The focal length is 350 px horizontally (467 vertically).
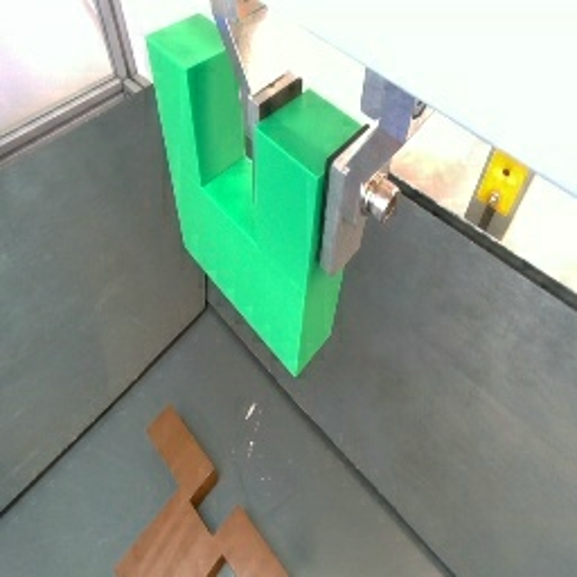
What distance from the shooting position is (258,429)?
1.269ft

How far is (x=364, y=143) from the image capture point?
0.11 metres

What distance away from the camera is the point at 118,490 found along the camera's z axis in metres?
0.35

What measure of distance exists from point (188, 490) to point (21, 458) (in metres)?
0.17

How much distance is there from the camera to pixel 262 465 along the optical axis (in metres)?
0.37

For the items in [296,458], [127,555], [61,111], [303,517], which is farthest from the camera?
[61,111]

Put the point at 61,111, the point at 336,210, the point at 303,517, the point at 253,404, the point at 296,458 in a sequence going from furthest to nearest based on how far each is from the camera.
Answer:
the point at 61,111 → the point at 253,404 → the point at 296,458 → the point at 303,517 → the point at 336,210

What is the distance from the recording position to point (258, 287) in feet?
0.60

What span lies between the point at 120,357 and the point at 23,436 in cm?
10.3

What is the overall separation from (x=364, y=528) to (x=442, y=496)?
77 mm

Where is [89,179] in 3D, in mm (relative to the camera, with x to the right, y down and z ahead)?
(-208, -91, 378)

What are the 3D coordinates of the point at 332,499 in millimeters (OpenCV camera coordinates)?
(51, 157, 352)

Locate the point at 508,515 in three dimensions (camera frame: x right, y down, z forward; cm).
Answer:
(19.1, 14.2, 29.5)

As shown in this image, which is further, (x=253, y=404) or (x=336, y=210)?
(x=253, y=404)

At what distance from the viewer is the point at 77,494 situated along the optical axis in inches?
13.82

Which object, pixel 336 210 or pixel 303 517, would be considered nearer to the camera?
pixel 336 210

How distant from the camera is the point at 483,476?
11.97 inches

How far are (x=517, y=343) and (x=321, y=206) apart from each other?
9.86 inches

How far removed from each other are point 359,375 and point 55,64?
29.62 inches

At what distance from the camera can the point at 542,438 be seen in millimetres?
284

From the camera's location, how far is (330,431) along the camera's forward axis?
1.221 feet

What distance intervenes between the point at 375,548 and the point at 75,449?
0.32 metres

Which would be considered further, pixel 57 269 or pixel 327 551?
pixel 57 269
